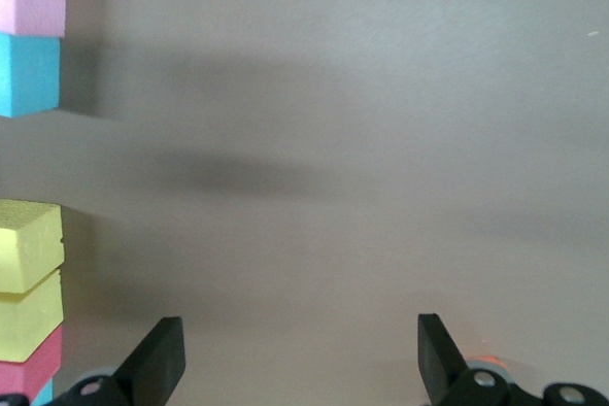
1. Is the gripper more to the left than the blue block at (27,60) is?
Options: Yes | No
No
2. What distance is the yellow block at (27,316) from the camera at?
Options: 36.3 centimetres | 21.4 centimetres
36.3 centimetres
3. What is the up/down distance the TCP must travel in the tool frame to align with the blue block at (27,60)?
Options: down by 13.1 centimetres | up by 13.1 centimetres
up by 13.1 centimetres
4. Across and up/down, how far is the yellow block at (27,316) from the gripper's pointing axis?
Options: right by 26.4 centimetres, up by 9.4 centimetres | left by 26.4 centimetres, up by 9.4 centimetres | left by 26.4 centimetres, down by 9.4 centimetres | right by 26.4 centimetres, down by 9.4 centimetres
left by 26.4 centimetres, down by 9.4 centimetres
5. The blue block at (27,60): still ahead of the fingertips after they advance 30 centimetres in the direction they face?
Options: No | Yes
No
